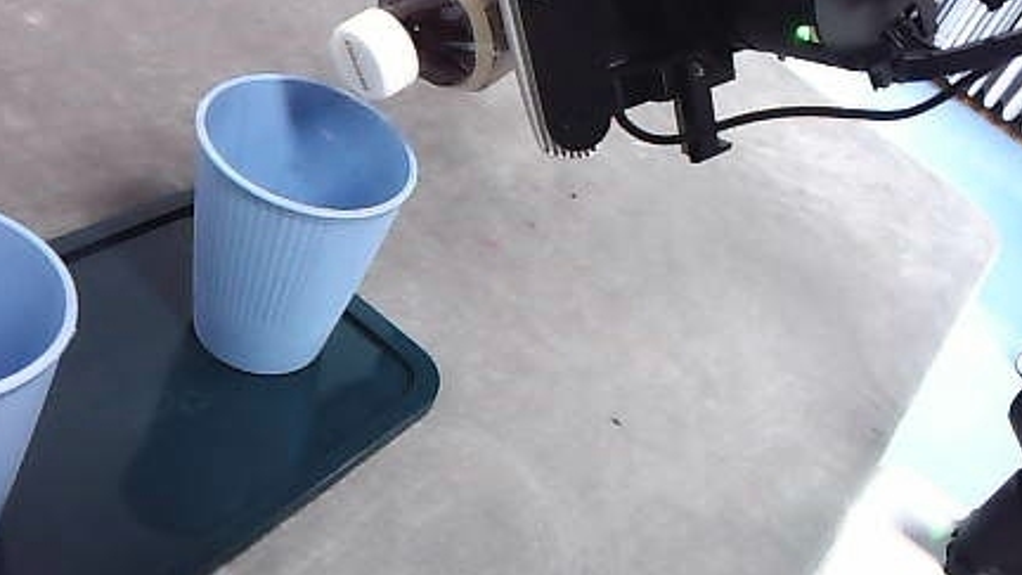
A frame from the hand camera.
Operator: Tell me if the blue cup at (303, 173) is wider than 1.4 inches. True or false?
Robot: true
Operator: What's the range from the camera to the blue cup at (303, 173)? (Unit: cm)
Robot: 46.9 centimeters
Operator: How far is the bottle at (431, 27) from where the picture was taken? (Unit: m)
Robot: 0.424 meters
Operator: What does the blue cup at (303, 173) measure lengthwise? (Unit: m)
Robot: 0.123 meters
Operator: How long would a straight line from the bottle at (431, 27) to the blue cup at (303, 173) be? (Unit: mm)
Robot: 92 millimeters
